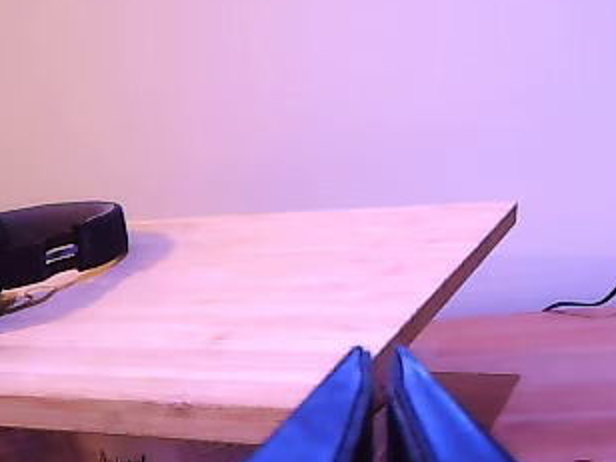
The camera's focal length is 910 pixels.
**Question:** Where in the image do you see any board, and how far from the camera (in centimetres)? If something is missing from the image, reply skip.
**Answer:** column 173, row 311, 49 centimetres

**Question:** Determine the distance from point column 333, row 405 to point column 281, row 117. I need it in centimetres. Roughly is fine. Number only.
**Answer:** 70

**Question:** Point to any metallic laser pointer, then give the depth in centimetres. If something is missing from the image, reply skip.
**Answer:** skip

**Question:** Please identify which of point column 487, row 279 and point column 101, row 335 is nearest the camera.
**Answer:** point column 101, row 335

